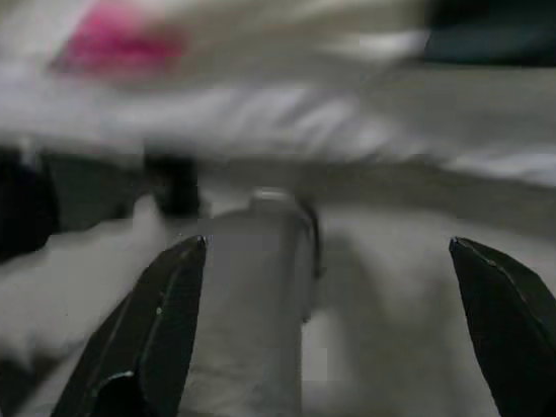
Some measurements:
Q1. What distance is the spot at (137,338) from the camera at in m?
A1. 0.073 m

Q2. Figure out the depth difference between the spot at (186,267) and the closer spot at (124,336)
Give it in m.
A2. 0.021 m

Q3. Is it the case that the spot at (555,322) lies farther from the camera than the spot at (322,209)?
A3. no

